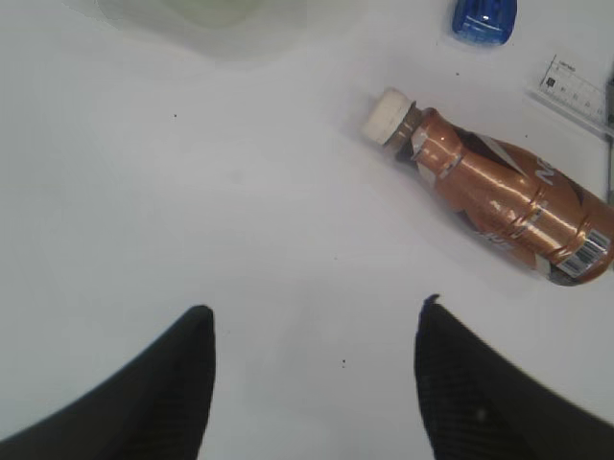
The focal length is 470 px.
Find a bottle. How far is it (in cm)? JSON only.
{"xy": [514, 200], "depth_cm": 26.3}
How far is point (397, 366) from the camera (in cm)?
31.0
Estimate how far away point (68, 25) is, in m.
0.288
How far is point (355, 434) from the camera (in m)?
0.307
